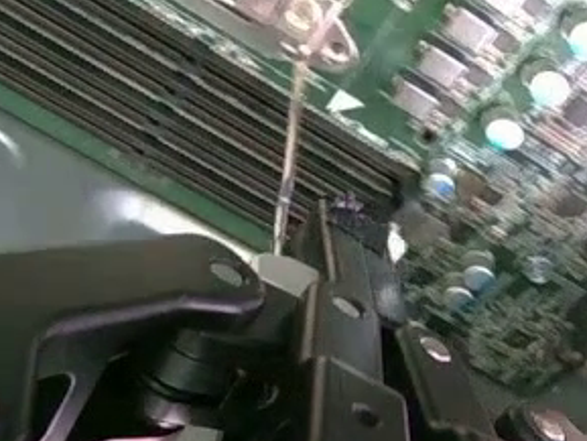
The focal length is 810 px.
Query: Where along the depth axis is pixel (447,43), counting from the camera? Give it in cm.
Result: Approximately 19.4 centimetres.
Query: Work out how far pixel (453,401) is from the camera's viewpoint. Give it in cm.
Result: Approximately 11.5 centimetres.
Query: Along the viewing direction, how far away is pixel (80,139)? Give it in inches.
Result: Approximately 8.7 inches.
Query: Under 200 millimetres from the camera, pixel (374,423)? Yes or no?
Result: Yes.
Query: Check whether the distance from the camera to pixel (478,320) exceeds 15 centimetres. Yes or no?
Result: Yes.
